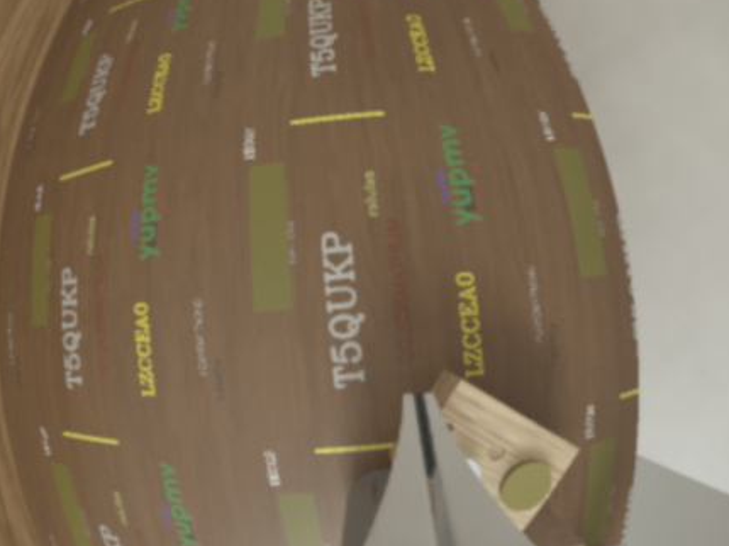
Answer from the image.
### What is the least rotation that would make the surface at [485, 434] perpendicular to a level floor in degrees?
89°

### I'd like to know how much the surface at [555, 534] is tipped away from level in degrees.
90°

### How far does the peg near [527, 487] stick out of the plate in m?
0.007 m

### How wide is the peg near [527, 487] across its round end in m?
0.039 m

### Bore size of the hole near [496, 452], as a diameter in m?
0.013 m

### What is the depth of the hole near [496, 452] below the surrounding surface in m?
0.003 m

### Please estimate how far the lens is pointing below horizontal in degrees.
82°

